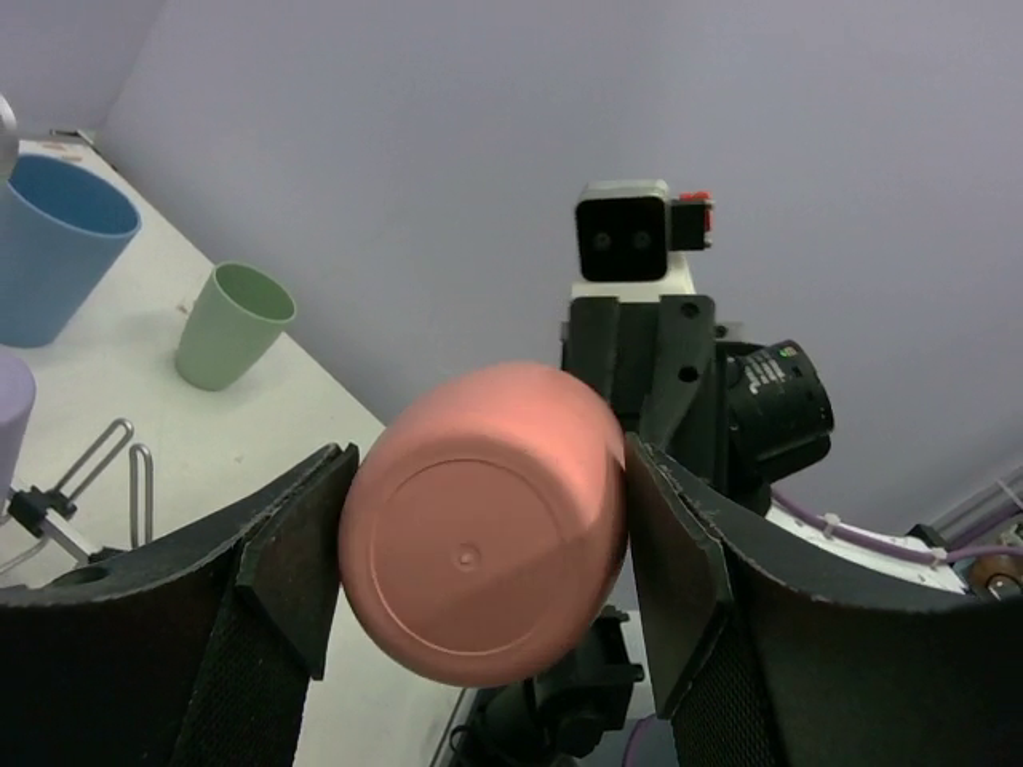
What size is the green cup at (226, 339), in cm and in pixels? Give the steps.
Real span ≈ 11.9 cm
Edge pixels: (199, 387), (264, 275)
Apparent span = sqrt((264 - 199)^2 + (387 - 275)^2) = 129 px
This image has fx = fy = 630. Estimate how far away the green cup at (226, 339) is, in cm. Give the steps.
Distance = focal length * real span / apparent span = 630 * 11.9 / 129 = 58.1 cm
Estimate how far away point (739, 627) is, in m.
0.08
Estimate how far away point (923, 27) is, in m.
0.55
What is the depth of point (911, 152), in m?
0.58
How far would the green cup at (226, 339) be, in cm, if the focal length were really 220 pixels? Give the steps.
Distance = focal length * real span / apparent span = 220 * 11.9 / 129 = 20.3 cm
